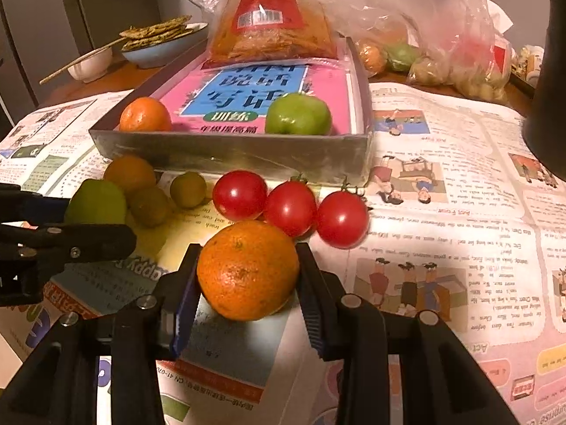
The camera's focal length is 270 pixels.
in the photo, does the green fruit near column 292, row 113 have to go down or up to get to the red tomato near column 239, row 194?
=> down
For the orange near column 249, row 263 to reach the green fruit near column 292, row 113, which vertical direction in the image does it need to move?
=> up
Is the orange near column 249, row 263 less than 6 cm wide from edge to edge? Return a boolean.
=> true
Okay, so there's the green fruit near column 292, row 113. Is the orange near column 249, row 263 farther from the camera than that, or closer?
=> closer
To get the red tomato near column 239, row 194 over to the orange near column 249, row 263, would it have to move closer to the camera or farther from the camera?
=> closer
